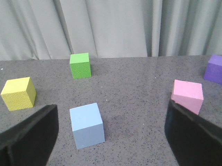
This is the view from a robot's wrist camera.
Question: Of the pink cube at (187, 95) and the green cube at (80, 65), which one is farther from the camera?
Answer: green cube

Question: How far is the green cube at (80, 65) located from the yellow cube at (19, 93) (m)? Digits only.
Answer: 0.188

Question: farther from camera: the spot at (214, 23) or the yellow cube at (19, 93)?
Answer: spot at (214, 23)

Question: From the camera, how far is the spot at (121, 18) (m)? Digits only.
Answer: 0.586

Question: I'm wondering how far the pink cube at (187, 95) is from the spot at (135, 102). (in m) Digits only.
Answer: 0.133

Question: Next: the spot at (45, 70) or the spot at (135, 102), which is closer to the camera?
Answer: spot at (135, 102)

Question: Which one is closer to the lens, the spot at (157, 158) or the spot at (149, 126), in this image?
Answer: spot at (157, 158)

